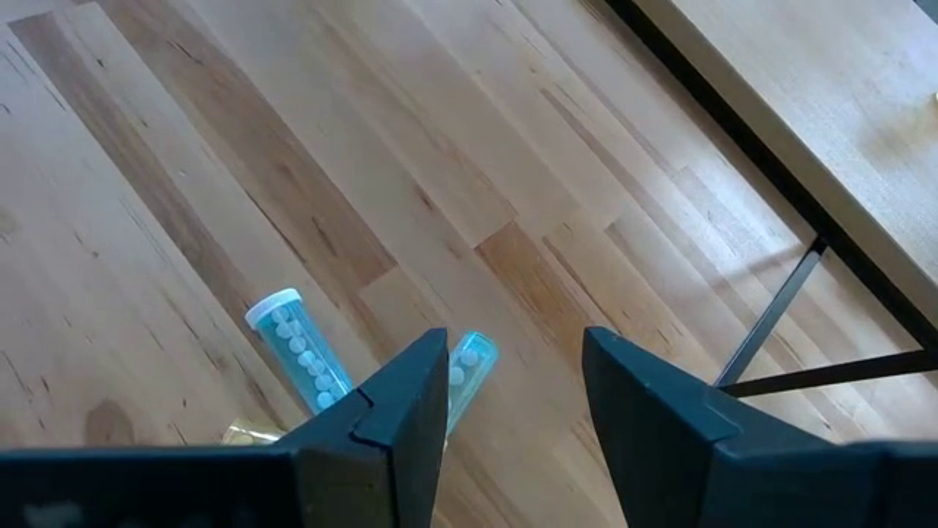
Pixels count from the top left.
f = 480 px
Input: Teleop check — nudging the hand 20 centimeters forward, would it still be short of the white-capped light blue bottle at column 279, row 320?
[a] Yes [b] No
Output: [b]
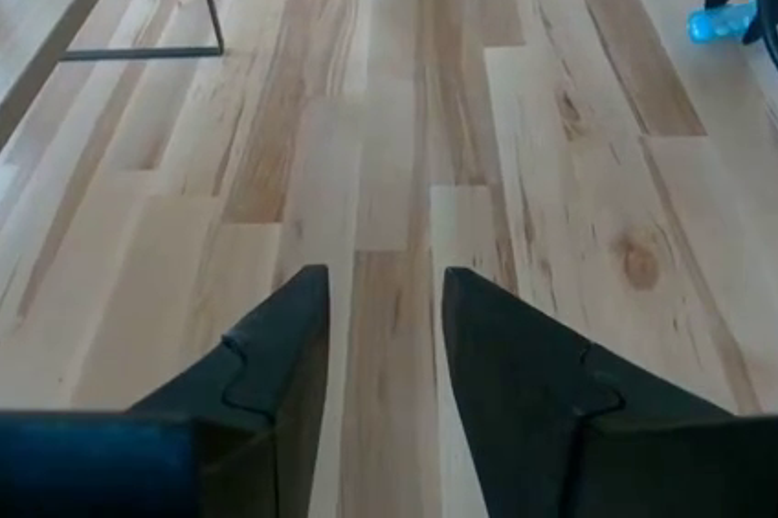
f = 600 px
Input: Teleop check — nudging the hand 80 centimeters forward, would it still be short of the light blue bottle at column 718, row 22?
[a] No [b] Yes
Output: [a]
